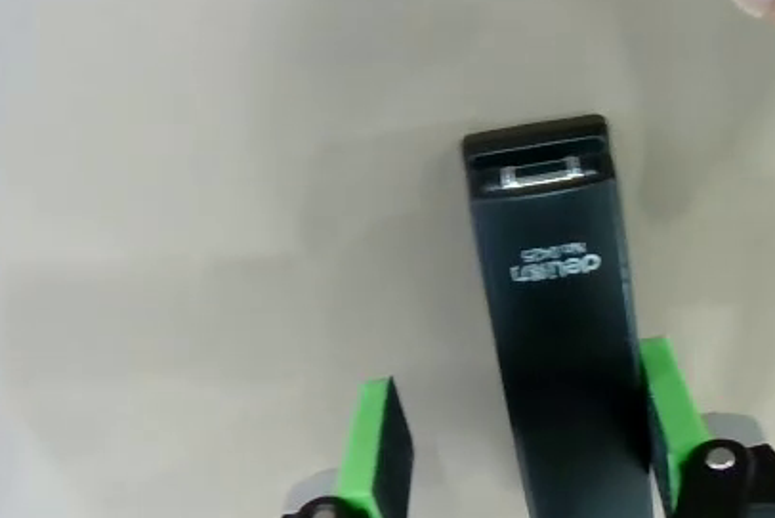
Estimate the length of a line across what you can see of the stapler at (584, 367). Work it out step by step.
Real size ≈ 2.8 cm
Endpoints: (502, 379), (640, 359)
Apparent size = √((640 - 502)² + (379 - 359)²) = 139 px
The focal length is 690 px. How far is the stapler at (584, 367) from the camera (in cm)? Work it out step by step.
Depth = focal length × real size / apparent size = 690 × 2.8 / 139 = 13.9 cm
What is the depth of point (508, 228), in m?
0.131
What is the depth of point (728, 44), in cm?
14.3
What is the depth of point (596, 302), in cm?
13.4
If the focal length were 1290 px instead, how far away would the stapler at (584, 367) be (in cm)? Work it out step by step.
Depth = focal length × real size / apparent size = 1290 × 2.8 / 139 = 26.0 cm
